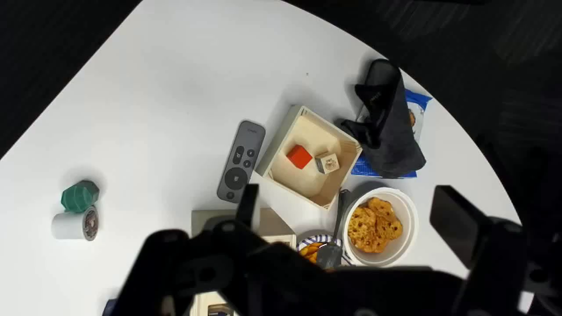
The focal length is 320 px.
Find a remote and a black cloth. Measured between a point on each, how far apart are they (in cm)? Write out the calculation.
Remote: pixel (241, 161), depth ≈ 54.9 cm
Black cloth: pixel (390, 127), depth ≈ 55.6 cm
Offset in the image plane ≈ 26.2 cm
Depth offset = 55.6 - 54.9 = 0.7 cm
Total distance = √(offset in the image plane² + depth offset²) = √(26.2² + 0.7²) = 26.2 cm
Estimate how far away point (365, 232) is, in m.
0.594
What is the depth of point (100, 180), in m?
0.501
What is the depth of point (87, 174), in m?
0.495
